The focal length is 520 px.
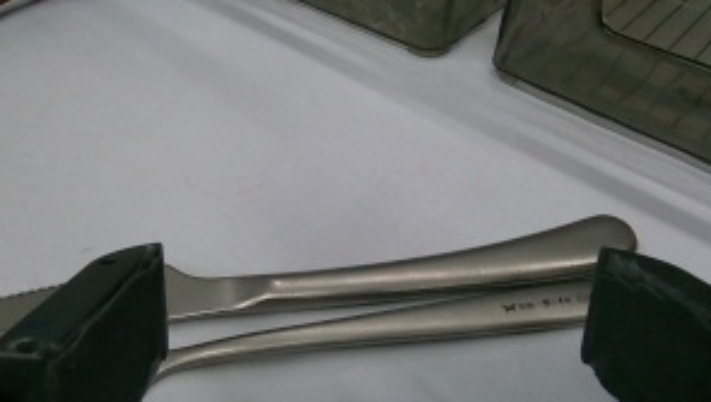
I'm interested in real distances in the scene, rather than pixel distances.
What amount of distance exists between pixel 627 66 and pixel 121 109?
187 millimetres

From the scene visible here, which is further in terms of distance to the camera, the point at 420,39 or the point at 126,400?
the point at 420,39

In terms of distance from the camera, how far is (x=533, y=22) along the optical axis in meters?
0.191

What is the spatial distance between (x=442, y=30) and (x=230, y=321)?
0.147 meters

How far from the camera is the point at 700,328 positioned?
0.239ft

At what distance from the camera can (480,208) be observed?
17.0 centimetres

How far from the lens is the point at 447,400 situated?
0.419 ft

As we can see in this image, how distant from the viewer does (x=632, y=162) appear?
0.602ft

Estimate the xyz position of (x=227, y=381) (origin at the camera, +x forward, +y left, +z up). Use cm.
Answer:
(13.1, 3.3, -4.7)

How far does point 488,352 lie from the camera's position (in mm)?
136

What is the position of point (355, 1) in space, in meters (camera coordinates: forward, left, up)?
(0.235, 0.001, 0.087)

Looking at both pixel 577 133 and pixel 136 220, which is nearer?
pixel 136 220

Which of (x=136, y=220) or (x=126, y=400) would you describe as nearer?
(x=126, y=400)

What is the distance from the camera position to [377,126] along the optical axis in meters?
0.198

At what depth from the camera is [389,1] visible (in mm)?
223

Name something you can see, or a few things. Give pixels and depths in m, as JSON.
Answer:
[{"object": "steel fork", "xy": [343, 335], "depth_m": 0.136}, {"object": "steel knife", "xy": [391, 270], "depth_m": 0.151}]

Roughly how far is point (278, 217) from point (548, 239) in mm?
83

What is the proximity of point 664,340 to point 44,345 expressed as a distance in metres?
0.084
